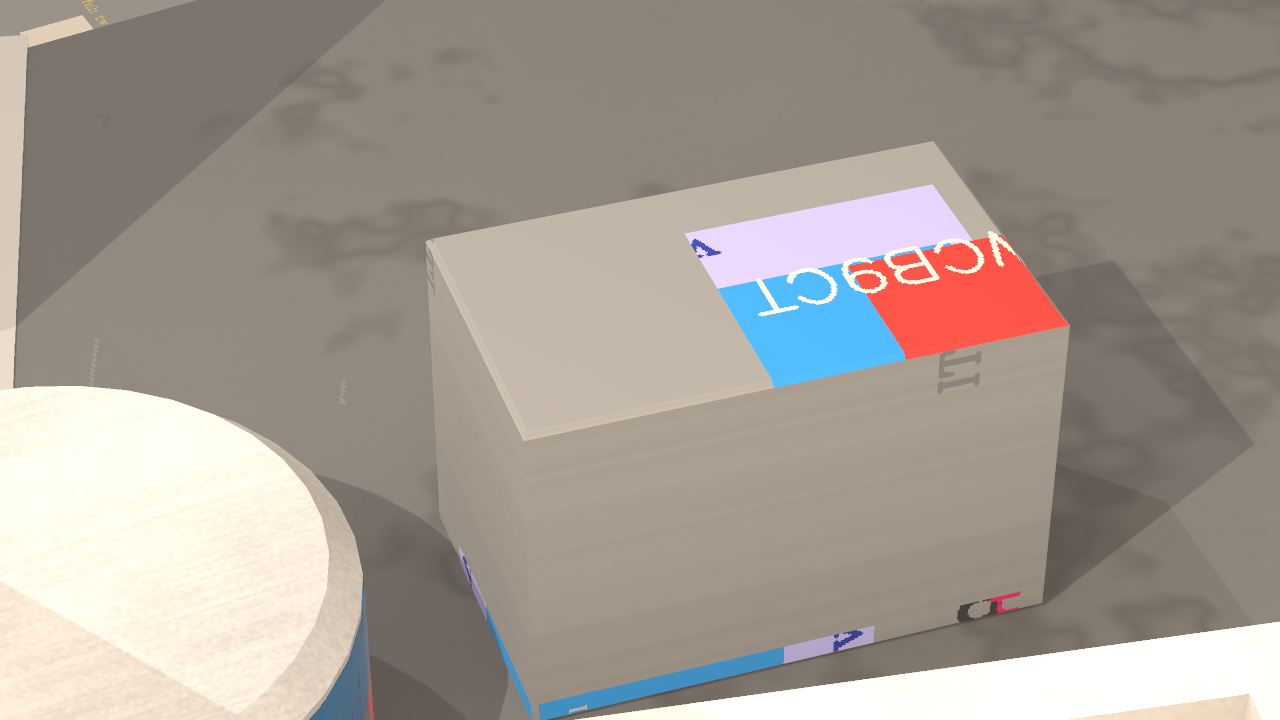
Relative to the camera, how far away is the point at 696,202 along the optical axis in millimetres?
446

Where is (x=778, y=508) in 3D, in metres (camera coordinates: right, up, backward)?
(0.018, -0.019, -0.428)

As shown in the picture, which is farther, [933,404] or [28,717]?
[933,404]

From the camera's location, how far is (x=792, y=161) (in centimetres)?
54.2

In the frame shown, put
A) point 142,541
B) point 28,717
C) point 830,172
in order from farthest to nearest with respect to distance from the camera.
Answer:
point 830,172 → point 142,541 → point 28,717

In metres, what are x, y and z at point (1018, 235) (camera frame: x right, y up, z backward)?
(0.061, 0.020, -0.525)

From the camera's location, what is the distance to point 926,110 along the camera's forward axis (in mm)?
554

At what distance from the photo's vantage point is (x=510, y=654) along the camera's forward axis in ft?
1.446

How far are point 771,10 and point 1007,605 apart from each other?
16.1 cm

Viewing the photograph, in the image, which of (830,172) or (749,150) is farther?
(749,150)

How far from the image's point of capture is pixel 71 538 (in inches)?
16.26

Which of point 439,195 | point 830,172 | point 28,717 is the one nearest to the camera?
point 28,717

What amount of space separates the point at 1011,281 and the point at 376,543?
0.100 m

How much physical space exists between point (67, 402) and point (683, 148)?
0.144 meters

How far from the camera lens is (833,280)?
1.416ft

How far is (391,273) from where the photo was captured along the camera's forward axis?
1.698 ft

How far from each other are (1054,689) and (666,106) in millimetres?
238

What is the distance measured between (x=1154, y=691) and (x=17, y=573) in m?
0.150

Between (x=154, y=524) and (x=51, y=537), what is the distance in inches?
0.51

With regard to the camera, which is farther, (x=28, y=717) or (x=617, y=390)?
(x=617, y=390)

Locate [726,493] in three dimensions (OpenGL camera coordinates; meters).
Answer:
(0.011, -0.017, -0.423)

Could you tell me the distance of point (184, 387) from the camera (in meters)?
0.495

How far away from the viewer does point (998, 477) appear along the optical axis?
437 mm
